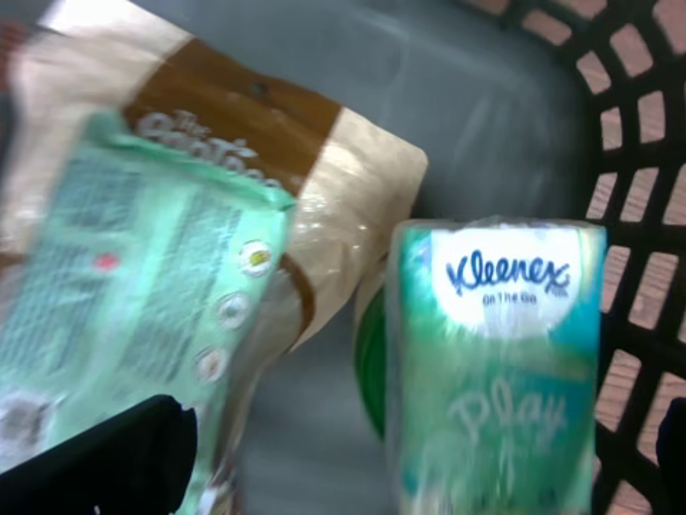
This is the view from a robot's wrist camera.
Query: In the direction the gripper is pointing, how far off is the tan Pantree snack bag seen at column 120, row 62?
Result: 0.122 metres
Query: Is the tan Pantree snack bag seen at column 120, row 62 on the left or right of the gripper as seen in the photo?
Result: left
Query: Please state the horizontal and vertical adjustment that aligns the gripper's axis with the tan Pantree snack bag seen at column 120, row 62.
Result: left: 0.111 metres, up: 0.062 metres
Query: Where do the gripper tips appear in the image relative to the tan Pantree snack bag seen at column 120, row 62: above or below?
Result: below
